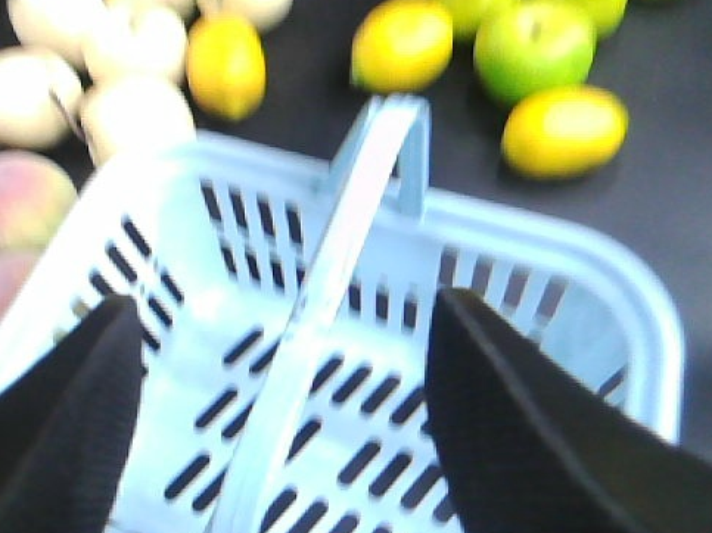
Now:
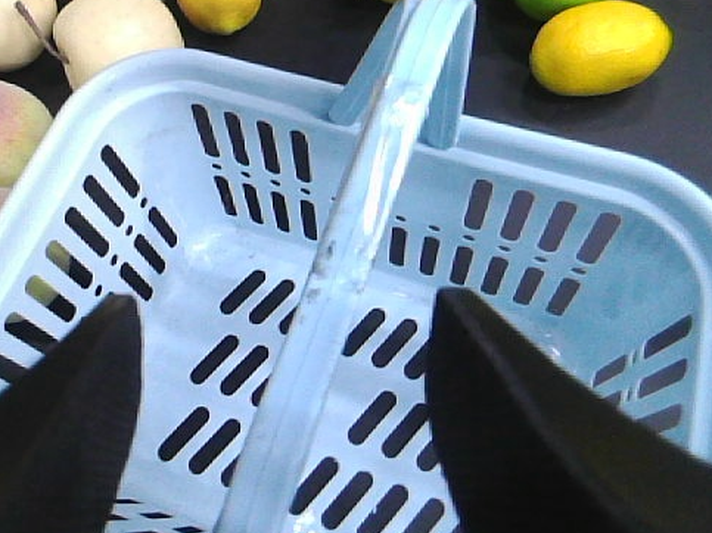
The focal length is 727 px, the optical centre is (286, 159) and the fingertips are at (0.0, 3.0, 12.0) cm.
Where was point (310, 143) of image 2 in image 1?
[301, 216]
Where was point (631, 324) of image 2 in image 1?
[584, 373]
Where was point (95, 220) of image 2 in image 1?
[113, 280]
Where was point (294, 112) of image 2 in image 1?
[288, 190]
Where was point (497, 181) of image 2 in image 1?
[461, 248]
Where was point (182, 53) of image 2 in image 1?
[192, 140]
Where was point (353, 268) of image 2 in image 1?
[322, 315]
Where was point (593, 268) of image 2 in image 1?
[552, 322]
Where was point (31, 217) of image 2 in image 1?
[58, 277]
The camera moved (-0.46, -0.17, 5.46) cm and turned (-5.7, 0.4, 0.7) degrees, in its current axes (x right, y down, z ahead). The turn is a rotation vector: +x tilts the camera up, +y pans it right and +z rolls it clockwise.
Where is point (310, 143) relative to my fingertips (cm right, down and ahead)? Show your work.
In image 1: (301, 216)
Lens distortion: small, but there's too little parallax to triangulate reliably
Estimated depth ≈ 33.6 cm
Right of the camera = (x - centre x) * depth / focal length = (310 - 286) * 33.6 / 727 = 1.1 cm
Down from the camera = (y - centre y) * depth / focal length = (143 - 159) * 33.6 / 727 = -0.7 cm
Offset = (right, down, depth) - fingertips = (1.1, -0.7, 33.6) - (0.0, 3.0, 12.0) = (1.1, -3.7, 21.6) cm
Is that point where the fingertips would close? no
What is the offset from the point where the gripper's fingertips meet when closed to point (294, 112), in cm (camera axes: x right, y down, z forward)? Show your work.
In image 1: (288, 190)
Lens distortion: small, but there's too little parallax to triangulate reliably
Estimated depth ≈ 32.3 cm
Right of the camera = (x - centre x) * depth / focal length = (294 - 286) * 32.3 / 727 = 0.4 cm
Down from the camera = (y - centre y) * depth / focal length = (112 - 159) * 32.3 / 727 = -2.1 cm
Offset = (right, down, depth) - fingertips = (0.4, -2.1, 32.3) - (0.0, 3.0, 12.0) = (0.4, -5.1, 20.3) cm
Is that point where the fingertips would close? no
